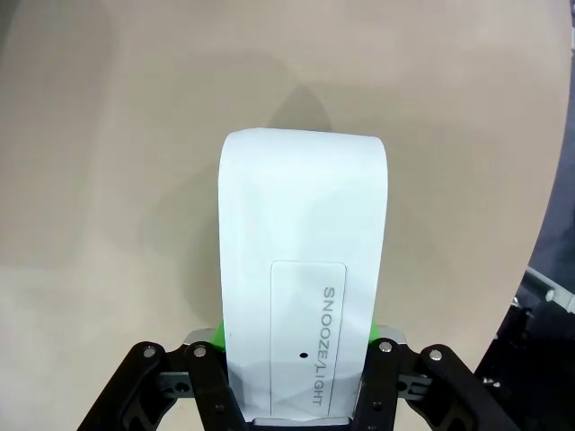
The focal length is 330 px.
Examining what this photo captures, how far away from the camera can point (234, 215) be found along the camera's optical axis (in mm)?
89

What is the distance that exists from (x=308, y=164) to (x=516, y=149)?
16.8cm

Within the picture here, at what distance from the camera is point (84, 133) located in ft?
0.495

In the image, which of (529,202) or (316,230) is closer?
(316,230)

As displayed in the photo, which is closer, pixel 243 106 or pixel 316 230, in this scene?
pixel 316 230

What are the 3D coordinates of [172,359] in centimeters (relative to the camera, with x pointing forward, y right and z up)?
(10.1, -4.0, -4.8)

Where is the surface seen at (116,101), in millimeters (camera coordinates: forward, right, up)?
(148, -91, 64)

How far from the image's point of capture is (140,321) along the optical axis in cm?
18.1

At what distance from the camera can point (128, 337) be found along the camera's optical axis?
18.3cm

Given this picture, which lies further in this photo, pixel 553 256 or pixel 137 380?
pixel 553 256

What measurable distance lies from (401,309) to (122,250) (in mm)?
171

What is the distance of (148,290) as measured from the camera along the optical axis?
176 millimetres

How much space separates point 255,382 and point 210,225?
3.59 inches

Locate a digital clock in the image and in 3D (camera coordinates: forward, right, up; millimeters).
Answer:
(303, 269), at (92, 4, -14)

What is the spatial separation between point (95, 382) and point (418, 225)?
9.82 inches

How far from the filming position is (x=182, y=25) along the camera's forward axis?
0.464 feet

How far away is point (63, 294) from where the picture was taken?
0.174m

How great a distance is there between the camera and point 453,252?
0.183 meters
